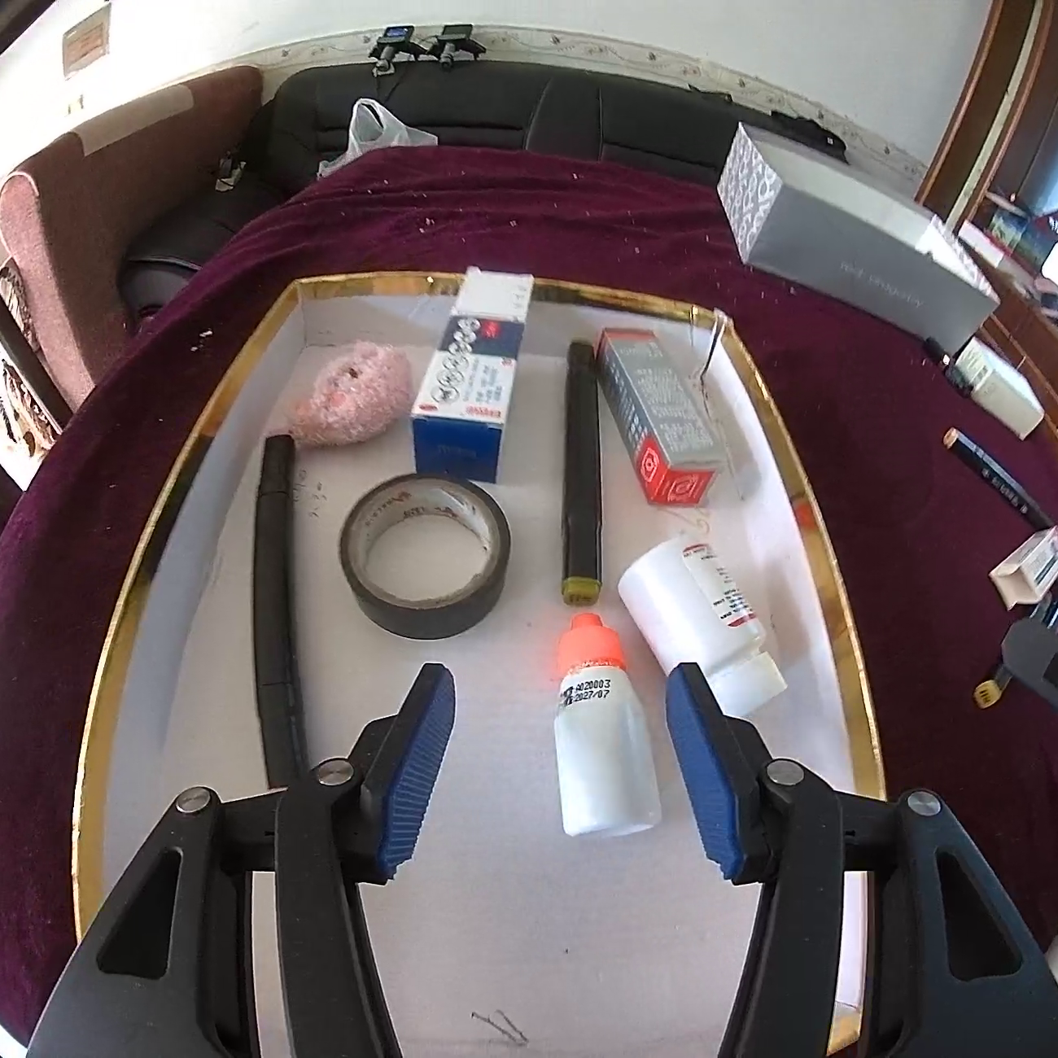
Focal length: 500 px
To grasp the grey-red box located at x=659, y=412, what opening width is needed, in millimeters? around 37 millimeters
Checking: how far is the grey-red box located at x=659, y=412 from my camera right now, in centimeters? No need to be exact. around 20 centimeters
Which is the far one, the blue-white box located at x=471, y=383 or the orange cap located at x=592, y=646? the blue-white box
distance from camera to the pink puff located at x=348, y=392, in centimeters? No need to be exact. around 17 centimeters
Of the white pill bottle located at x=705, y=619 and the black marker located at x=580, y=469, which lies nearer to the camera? the white pill bottle
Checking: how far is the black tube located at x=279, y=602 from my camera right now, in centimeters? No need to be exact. around 14 centimeters
